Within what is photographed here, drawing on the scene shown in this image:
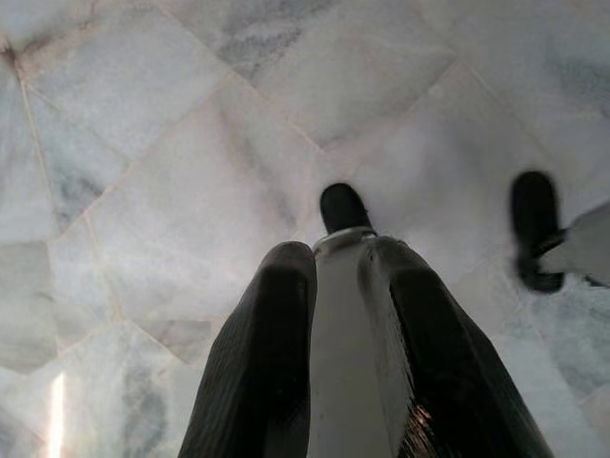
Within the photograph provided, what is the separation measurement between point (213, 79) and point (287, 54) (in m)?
0.12

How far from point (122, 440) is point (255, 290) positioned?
864 millimetres

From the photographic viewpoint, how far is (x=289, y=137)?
621 mm

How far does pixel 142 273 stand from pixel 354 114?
45.3cm

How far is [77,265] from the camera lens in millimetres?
689

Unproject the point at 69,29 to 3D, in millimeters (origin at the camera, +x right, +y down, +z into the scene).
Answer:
(-383, -318, 617)

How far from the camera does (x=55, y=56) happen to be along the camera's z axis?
2.056ft

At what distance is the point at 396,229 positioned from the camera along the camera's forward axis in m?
0.63

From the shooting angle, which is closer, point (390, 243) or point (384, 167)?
point (390, 243)

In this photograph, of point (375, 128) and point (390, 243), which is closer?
point (390, 243)

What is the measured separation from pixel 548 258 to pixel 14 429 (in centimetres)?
99.9

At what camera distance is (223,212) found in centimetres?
65.2

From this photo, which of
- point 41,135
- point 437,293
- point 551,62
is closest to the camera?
point 437,293

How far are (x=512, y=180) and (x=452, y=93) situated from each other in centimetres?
16.8

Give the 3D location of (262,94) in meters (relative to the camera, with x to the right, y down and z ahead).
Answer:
(-0.071, -0.210, 0.612)

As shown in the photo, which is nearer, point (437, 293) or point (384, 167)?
point (437, 293)

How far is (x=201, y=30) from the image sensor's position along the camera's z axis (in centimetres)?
60.1

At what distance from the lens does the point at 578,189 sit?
1.989 ft

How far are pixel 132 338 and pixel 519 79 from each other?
78.1cm

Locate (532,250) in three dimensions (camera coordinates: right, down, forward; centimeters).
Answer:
(31.0, 3.2, 52.9)

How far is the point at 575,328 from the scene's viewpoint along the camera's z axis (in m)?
0.64

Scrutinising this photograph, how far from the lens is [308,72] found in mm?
600

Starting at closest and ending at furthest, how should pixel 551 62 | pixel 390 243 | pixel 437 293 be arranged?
pixel 437 293 < pixel 390 243 < pixel 551 62
